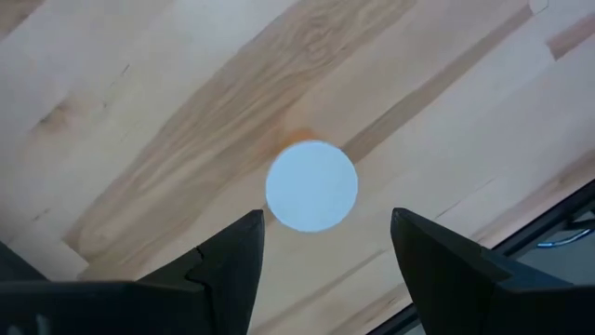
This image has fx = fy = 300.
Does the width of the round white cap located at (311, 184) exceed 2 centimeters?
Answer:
Yes.
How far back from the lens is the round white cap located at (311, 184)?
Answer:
5.6 inches.
